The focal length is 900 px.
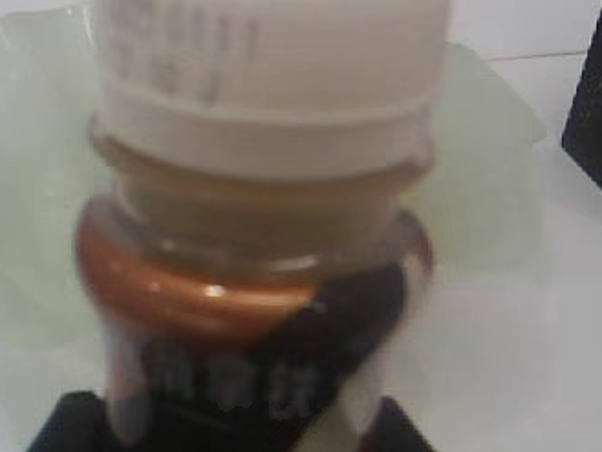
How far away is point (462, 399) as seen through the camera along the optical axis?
0.931 ft

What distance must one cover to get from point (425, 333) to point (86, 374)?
0.11m

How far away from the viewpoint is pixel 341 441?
3.91 inches

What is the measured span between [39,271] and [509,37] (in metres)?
0.30

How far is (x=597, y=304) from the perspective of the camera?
0.32 m

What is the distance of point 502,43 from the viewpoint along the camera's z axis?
1.586 feet

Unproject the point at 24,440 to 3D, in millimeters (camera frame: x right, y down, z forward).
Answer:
(-81, 63, 257)

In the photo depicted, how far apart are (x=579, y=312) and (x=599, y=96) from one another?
10.0 cm

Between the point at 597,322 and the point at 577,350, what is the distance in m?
0.02

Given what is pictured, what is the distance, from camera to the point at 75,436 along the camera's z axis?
4.01 inches

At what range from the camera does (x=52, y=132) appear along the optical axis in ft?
1.13

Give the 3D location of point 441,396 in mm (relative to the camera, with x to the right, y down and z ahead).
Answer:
(43, 53, 284)

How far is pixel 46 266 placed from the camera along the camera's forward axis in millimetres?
302

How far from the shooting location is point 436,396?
0.933 feet

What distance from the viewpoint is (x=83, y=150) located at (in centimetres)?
35.3

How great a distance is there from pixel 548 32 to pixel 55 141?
0.28 metres

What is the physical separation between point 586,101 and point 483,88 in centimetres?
7.0

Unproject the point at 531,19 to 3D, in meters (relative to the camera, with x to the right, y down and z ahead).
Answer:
(0.124, -0.112, 0.507)
